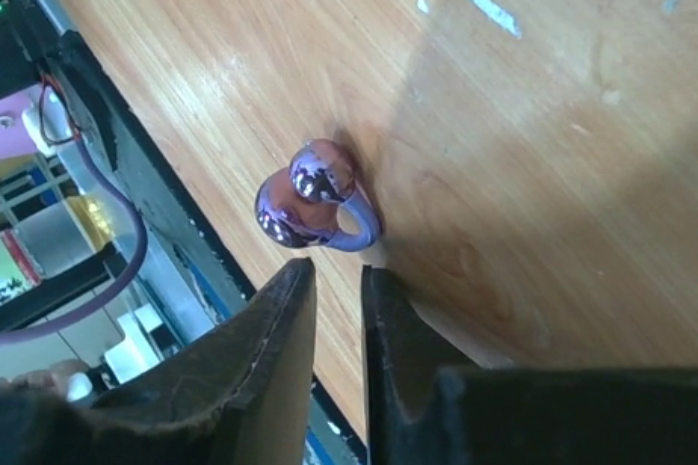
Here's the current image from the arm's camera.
how far sideways is the earbud at 305,192 from the tool tip
Reply in plain English.

I need to move sideways to line up with the earbud at 305,192, and the move is 0.6 cm to the left.

